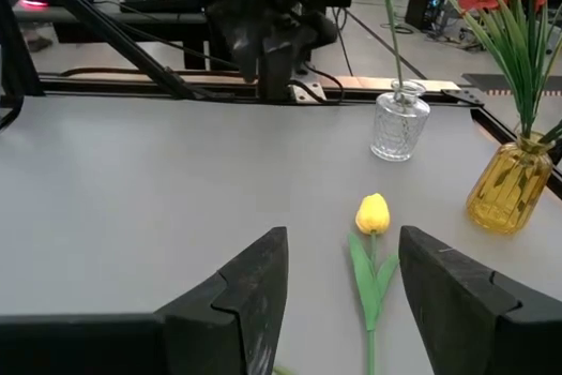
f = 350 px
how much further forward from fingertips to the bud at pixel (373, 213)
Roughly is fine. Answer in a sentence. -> Looking down the gripper's axis, the fingertips are behind the bud at pixel (373, 213) by 23 centimetres.
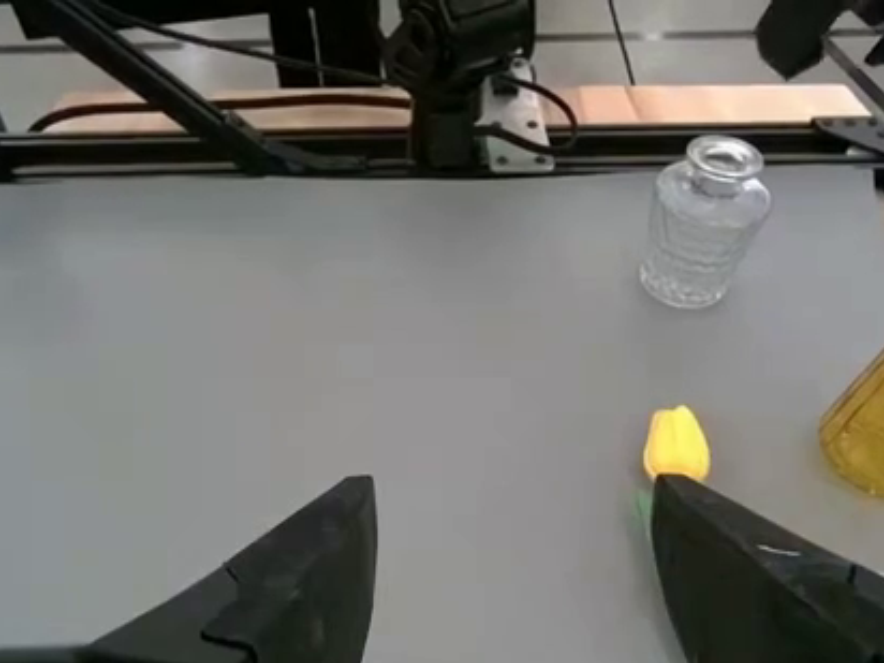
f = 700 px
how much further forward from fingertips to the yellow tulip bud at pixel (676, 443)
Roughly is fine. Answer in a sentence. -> Looking down the gripper's axis, the fingertips are behind the yellow tulip bud at pixel (676, 443) by 24 centimetres.
